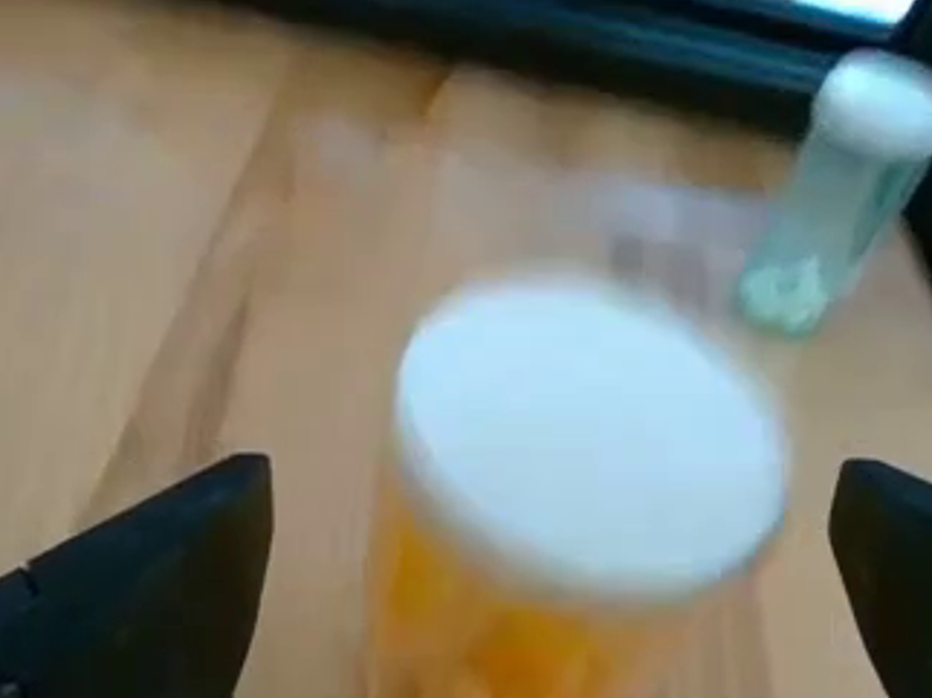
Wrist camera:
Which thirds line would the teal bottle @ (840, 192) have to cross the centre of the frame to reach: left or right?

left

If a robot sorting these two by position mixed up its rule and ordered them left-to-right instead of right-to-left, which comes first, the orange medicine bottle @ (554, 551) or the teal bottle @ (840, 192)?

the orange medicine bottle

